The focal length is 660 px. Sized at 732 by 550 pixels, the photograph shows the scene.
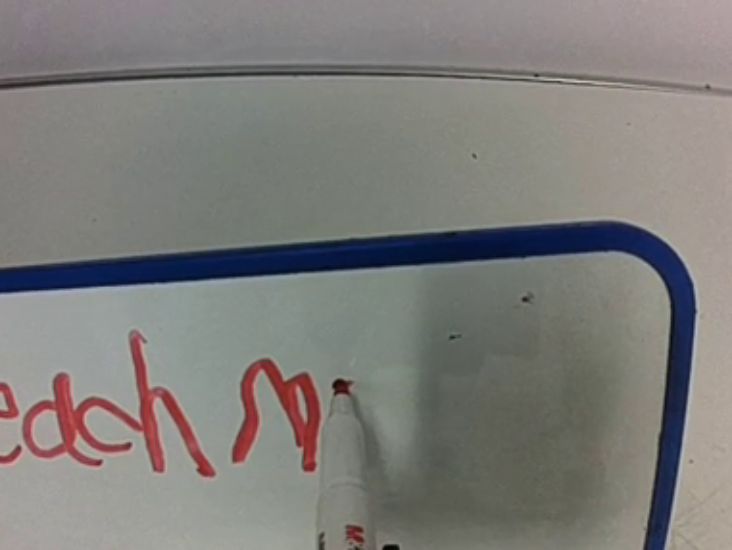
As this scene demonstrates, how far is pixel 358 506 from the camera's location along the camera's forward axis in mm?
102

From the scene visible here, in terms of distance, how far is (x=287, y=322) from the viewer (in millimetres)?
141

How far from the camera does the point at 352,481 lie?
109 mm

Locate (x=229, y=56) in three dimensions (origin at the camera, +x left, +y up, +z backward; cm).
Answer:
(13.3, 21.4, -61.8)

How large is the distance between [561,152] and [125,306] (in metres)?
0.37

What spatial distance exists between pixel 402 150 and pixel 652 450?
0.35 metres

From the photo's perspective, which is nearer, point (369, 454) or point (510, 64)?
point (369, 454)

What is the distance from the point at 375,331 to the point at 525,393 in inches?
1.41

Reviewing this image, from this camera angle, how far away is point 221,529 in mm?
161

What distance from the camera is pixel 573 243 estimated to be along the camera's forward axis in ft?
0.43

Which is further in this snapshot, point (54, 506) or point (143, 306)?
point (54, 506)

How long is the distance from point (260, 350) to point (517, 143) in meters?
0.36

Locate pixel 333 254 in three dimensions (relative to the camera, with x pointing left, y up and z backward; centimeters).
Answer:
(0.7, 0.4, -13.6)

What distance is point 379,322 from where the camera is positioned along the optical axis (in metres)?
0.14

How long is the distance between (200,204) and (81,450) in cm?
32.0

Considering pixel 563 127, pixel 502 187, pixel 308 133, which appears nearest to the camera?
pixel 502 187

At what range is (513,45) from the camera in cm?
53.2

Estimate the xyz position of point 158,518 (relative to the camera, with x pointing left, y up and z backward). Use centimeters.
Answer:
(5.5, -6.5, -16.2)

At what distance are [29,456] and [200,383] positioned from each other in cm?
6.1

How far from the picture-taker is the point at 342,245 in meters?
0.14

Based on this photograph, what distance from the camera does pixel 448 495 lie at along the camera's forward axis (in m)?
0.15

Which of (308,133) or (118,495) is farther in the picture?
(308,133)

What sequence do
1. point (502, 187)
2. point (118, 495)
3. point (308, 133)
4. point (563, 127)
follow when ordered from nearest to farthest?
point (118, 495) → point (502, 187) → point (563, 127) → point (308, 133)
